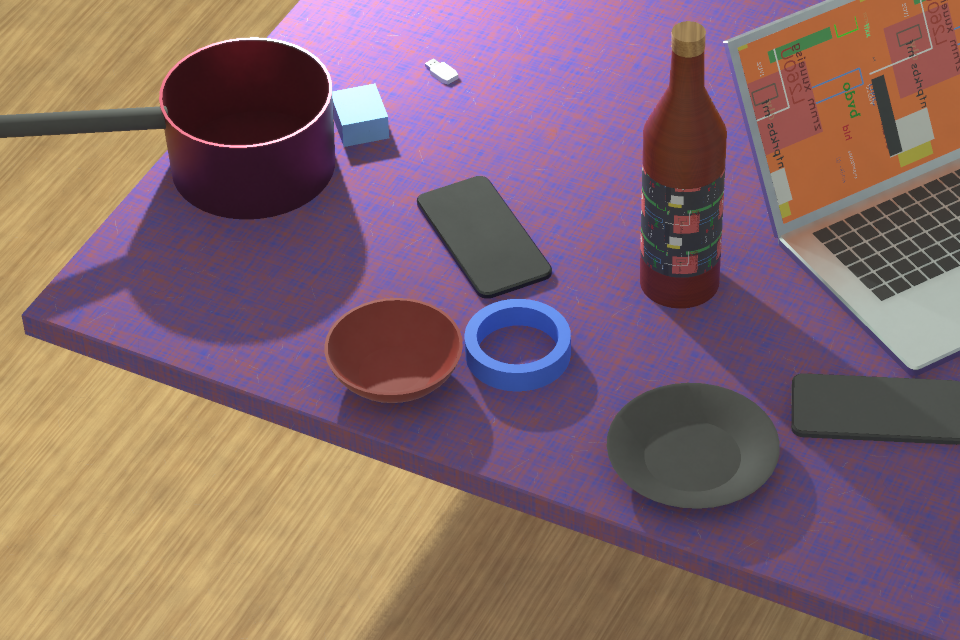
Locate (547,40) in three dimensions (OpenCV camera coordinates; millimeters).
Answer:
(71, -294, 2908)

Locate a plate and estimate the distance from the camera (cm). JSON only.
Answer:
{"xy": [693, 445], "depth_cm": 247.7}

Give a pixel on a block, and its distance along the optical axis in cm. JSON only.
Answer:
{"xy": [360, 115], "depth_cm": 278.2}

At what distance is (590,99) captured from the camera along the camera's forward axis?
2836 millimetres

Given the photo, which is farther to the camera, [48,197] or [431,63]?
[48,197]

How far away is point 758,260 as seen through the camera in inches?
104.56

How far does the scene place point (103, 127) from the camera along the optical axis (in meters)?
2.673

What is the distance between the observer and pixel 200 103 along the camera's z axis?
2795 millimetres

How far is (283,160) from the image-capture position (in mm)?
2672

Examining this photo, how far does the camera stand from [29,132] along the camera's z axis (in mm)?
2651

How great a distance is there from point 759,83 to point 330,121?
0.423 meters

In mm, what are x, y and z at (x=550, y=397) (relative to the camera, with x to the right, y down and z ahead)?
(65, 71, 2530)

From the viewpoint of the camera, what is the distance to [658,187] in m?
2.517

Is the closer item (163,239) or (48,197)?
(163,239)

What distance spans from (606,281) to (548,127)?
9.27 inches

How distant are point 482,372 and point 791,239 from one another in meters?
0.345

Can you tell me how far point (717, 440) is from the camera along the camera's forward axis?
2.480 meters

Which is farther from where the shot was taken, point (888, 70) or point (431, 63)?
point (431, 63)

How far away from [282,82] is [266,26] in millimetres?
1400
